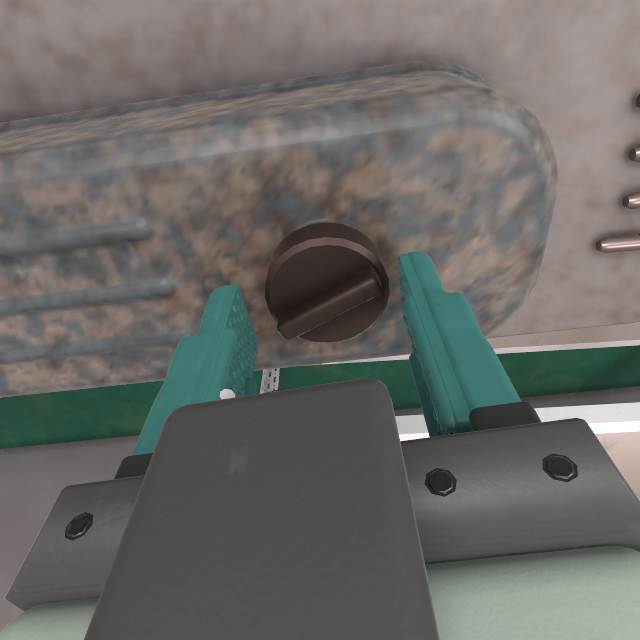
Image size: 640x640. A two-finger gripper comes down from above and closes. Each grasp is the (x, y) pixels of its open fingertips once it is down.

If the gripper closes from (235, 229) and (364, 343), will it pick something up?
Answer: Yes

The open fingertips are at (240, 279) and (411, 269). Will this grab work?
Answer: Yes

